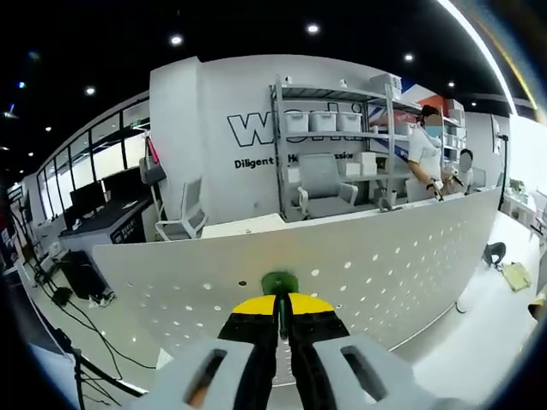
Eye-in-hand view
> The green hook at (279, 282): less than 0.2 meters from camera?
Yes.
> What is the distance between the camera and the spot at (297, 131)?
It's about 1.86 meters away.
> What distance is the white perforated mounting plate at (377, 265) from the camera at?
It's roughly 0.13 meters from the lens.
> farther from camera: the spot at (301, 149) or the spot at (306, 93)?
I think the spot at (301, 149).
> what is distance of the spot at (209, 85) to the camera
It's about 2.02 meters away.
> What's the distance to the spot at (313, 104) from the camera position?
The camera is 2.27 meters from the spot at (313, 104).
> does the camera sit more than 4 meters from the spot at (284, 67)
No.
